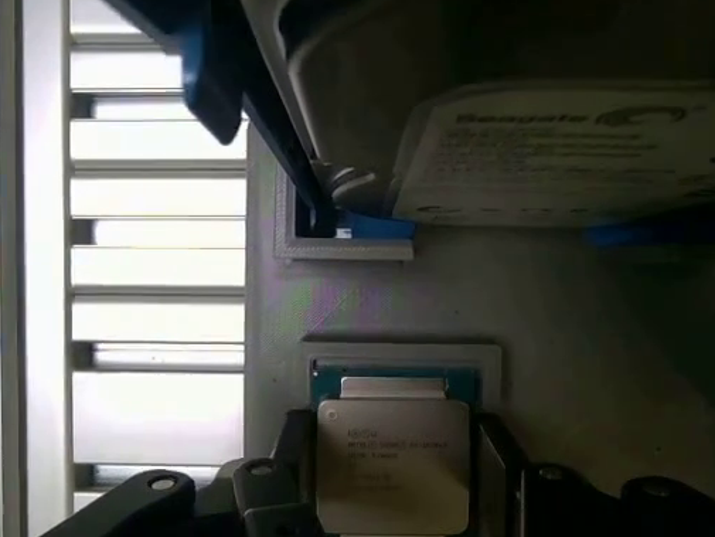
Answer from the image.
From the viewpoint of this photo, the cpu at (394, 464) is 14.1 cm away.
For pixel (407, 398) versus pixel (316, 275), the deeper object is pixel (316, 275).
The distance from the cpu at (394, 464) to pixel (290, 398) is 4.1 cm.
